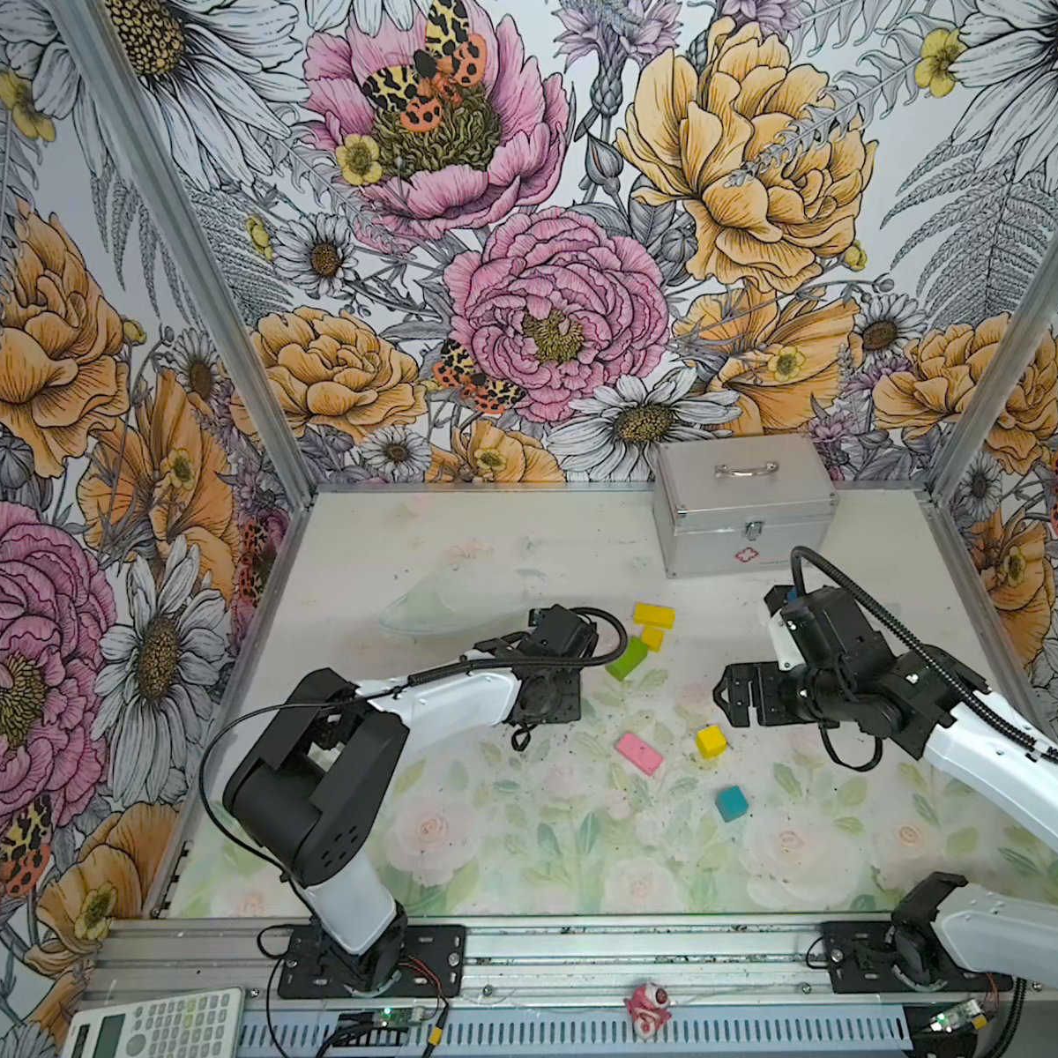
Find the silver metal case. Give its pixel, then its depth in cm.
(741, 504), 101.7 cm
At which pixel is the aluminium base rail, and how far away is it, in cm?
(736, 957), 77.1 cm
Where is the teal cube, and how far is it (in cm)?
(732, 802), 86.3 cm
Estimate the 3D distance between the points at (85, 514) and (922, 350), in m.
1.168
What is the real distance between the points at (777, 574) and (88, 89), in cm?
109.5
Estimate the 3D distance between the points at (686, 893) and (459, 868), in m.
0.278
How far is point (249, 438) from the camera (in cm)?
109.7
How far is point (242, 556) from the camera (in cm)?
108.1
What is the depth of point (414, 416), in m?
1.163
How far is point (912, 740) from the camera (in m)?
0.538
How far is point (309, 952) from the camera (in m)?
0.757
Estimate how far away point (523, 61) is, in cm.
77.6
